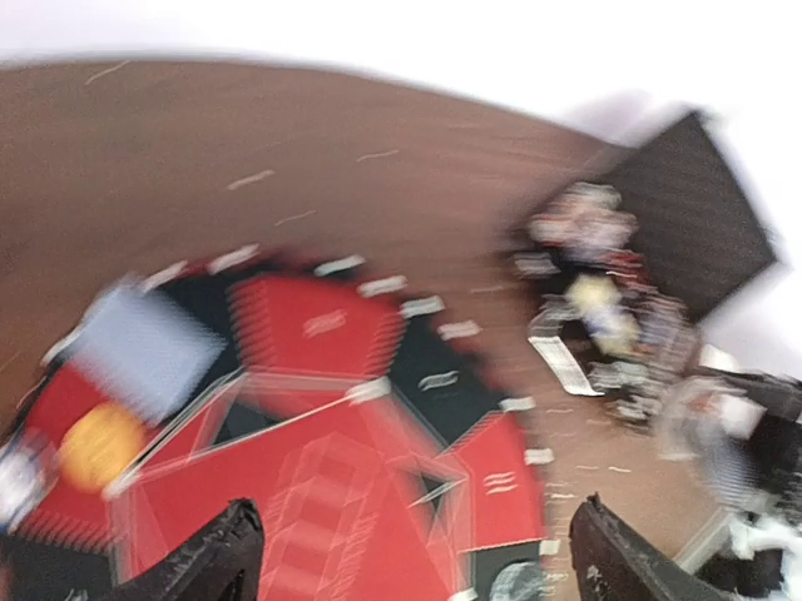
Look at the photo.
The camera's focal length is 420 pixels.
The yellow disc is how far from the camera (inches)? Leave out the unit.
9.0

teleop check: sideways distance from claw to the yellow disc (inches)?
8.5 left

